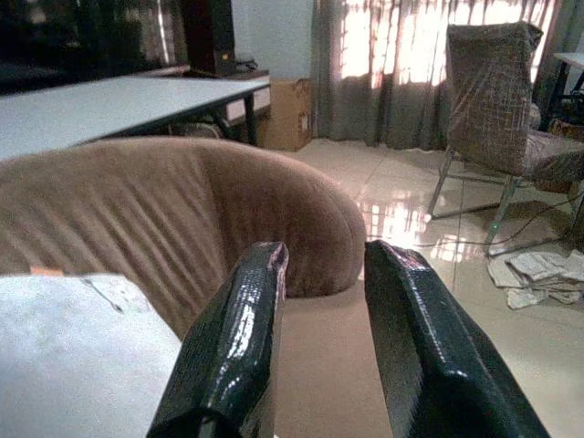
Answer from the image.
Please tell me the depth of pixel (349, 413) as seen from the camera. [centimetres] Around 52.1 cm
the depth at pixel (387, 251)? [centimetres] Around 8.7 cm
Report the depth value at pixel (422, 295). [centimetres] Around 7.1 cm
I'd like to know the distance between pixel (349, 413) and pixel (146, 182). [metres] Around 0.487 m
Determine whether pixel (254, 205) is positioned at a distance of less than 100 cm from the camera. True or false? True
